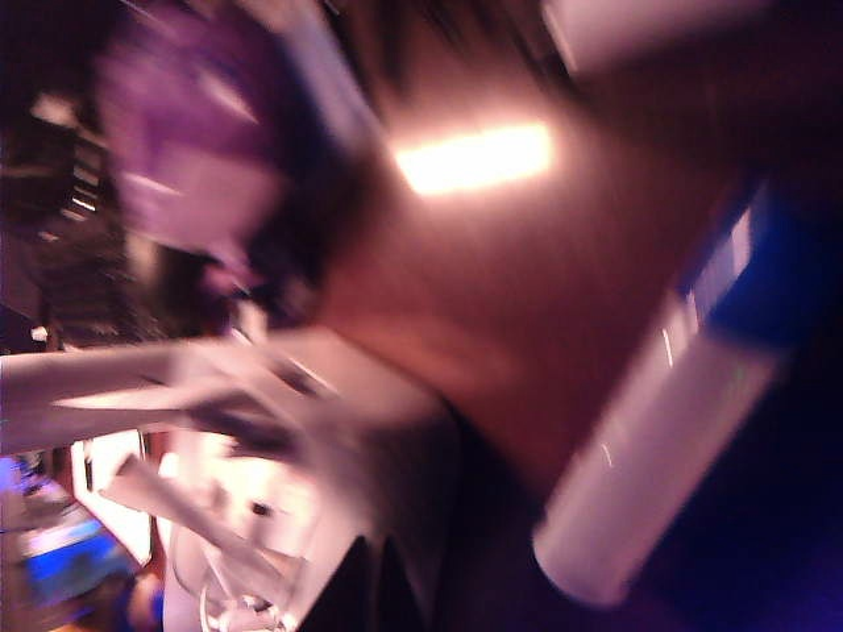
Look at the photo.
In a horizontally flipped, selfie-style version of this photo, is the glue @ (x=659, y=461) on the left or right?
left
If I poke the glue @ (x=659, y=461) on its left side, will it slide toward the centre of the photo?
no
